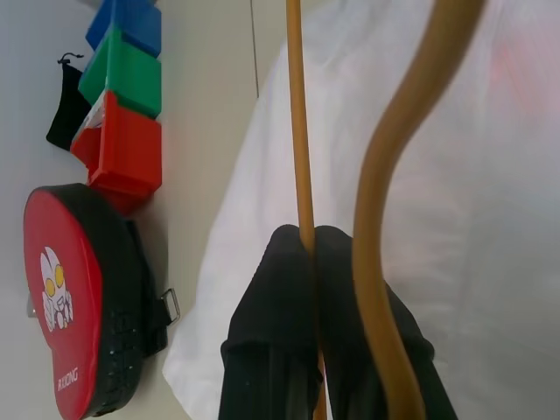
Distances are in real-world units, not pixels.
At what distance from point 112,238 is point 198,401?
16.2 centimetres

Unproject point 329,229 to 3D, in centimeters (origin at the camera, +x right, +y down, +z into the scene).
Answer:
(1.2, 0.5, 8.6)

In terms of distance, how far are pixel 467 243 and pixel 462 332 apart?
0.038m

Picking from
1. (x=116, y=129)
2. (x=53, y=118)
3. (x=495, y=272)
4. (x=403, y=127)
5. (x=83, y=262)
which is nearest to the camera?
(x=403, y=127)

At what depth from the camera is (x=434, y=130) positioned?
16.6 centimetres

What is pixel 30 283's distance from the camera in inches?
15.69

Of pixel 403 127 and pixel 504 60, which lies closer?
pixel 403 127

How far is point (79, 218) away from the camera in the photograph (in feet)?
1.009

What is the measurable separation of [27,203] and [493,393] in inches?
17.22

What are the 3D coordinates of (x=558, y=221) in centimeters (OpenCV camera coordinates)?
(10.8, 0.4, 13.2)

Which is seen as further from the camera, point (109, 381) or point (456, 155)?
point (109, 381)

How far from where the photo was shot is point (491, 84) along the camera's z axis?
0.504 feet

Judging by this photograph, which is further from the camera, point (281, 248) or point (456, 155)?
point (456, 155)

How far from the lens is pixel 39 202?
0.348 m

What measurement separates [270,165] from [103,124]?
0.259 m

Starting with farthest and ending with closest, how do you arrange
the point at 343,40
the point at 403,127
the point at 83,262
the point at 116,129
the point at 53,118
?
the point at 53,118 > the point at 116,129 > the point at 83,262 > the point at 343,40 > the point at 403,127

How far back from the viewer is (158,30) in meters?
0.519

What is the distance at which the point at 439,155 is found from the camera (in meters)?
0.163

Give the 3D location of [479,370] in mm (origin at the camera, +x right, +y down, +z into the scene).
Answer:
(80, 64, 135)

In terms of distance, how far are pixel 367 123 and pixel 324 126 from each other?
28 millimetres

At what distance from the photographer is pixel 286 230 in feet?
0.284

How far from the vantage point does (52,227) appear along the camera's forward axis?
0.328m

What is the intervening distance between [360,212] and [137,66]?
0.491m
